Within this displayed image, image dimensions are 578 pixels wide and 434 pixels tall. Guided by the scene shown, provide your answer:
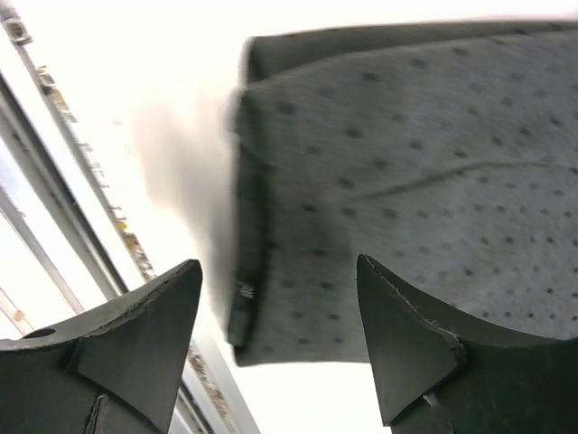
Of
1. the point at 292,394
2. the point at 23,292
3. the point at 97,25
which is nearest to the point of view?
the point at 97,25

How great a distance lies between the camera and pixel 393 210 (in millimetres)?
178

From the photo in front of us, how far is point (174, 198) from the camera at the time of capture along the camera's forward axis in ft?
0.590

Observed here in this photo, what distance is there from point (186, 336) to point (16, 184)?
11.0cm

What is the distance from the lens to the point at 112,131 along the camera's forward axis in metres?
0.162

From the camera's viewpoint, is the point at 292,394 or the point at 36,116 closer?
the point at 36,116

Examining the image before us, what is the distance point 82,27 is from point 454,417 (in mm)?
182

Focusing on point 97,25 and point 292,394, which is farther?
point 292,394

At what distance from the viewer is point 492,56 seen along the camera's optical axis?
176mm

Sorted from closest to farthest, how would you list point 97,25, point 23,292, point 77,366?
point 77,366 < point 97,25 < point 23,292

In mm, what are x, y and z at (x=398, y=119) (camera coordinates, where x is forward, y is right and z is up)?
(164, 50, 46)

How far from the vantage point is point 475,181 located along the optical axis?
19.5 cm

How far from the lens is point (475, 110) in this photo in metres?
0.181

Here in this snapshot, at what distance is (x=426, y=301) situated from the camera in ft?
0.310

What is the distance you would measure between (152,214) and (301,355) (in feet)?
0.359

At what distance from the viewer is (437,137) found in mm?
176

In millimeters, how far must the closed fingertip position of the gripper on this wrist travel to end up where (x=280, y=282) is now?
27

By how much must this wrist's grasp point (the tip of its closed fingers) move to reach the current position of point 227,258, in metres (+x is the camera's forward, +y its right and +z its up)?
(0.050, -0.030, -0.002)

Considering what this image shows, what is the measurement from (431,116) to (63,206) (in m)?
0.182

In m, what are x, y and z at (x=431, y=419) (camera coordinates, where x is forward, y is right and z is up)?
(0.073, 0.029, -0.041)

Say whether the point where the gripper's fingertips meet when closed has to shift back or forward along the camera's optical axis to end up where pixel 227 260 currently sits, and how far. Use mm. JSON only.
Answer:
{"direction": "forward", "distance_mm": 51}

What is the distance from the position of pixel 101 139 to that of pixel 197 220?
0.058 metres

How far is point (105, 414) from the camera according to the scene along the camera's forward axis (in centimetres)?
7.3

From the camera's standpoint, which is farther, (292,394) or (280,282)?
(292,394)

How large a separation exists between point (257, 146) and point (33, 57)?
3.88 inches

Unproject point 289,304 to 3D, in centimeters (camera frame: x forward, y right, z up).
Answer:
(17.9, -0.1, -4.2)

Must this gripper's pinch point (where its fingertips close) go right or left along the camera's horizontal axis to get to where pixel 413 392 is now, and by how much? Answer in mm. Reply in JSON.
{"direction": "right", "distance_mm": 33}
